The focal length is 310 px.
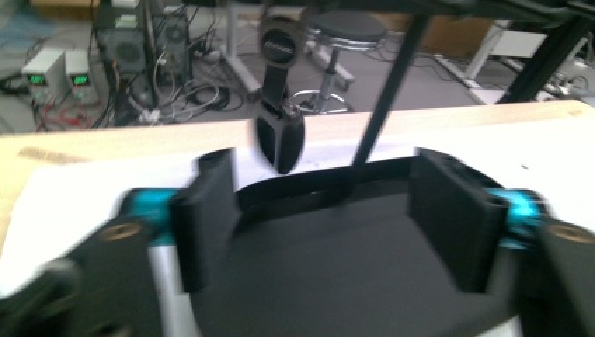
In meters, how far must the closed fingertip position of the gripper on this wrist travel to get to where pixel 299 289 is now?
0.132

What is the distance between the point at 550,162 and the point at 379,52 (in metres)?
2.058

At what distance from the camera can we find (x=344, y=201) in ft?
0.932

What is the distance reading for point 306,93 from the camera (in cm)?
160.7

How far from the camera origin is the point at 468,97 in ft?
6.371

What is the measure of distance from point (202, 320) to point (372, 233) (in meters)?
0.150

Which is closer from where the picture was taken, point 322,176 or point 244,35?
point 322,176

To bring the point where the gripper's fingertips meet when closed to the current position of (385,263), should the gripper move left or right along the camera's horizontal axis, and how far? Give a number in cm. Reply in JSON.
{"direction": "right", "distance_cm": 6.1}

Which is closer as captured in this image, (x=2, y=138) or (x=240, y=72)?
(x=2, y=138)

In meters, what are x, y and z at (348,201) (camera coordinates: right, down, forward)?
(0.048, 0.031, 0.285)

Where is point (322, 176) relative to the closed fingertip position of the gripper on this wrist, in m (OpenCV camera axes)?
(0.012, -0.001, 0.160)

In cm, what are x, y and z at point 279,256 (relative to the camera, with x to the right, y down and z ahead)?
(-1.4, 6.7, 23.4)

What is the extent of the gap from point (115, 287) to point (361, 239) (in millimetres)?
225

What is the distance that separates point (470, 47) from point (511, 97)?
1.382 m

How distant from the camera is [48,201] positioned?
0.807ft

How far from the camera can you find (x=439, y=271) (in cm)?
24.7

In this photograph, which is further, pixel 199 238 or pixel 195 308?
pixel 195 308

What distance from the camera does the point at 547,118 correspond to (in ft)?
1.711

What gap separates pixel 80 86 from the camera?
1203 millimetres

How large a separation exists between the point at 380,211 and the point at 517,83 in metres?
1.279

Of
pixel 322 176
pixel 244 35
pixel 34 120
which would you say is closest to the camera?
pixel 322 176

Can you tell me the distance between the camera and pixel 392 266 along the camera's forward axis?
244 mm

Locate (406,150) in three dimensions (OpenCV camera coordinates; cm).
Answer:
(13.0, -2.1, 36.5)

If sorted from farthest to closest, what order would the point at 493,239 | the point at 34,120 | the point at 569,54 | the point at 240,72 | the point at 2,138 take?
1. the point at 240,72
2. the point at 34,120
3. the point at 569,54
4. the point at 2,138
5. the point at 493,239

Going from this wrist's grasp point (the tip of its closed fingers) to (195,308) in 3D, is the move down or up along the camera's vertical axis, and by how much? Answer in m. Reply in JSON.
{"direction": "down", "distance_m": 0.083}

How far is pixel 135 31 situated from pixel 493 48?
2.020m

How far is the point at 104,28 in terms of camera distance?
1.064m
